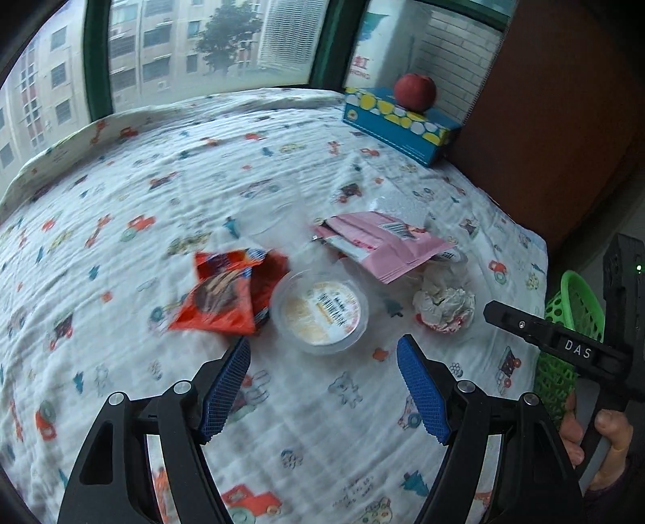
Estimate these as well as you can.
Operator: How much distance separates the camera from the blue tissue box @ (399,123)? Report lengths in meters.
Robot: Around 0.384 metres.
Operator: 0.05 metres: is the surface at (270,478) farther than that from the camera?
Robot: Yep.
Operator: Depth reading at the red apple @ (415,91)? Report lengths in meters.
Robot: Around 0.338 metres.
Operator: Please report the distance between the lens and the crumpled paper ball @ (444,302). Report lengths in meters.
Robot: Around 0.178 metres.
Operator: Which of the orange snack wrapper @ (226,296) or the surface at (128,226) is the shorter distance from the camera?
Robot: The orange snack wrapper @ (226,296).
